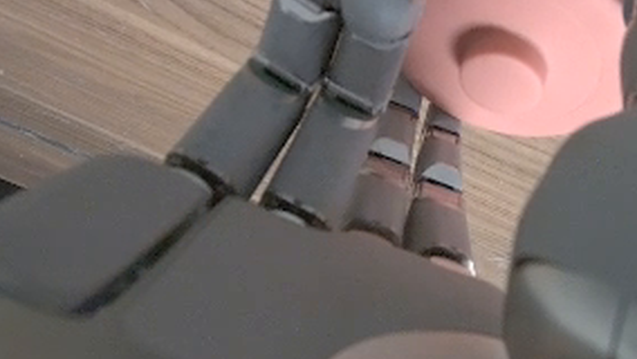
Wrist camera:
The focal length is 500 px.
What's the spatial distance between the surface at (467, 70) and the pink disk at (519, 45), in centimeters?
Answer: Around 1.5 cm, point to point.
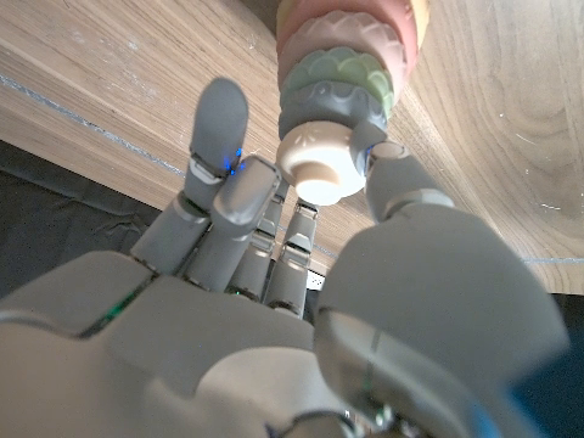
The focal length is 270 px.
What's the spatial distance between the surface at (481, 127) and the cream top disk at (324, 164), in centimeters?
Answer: Around 19.4 cm, point to point.
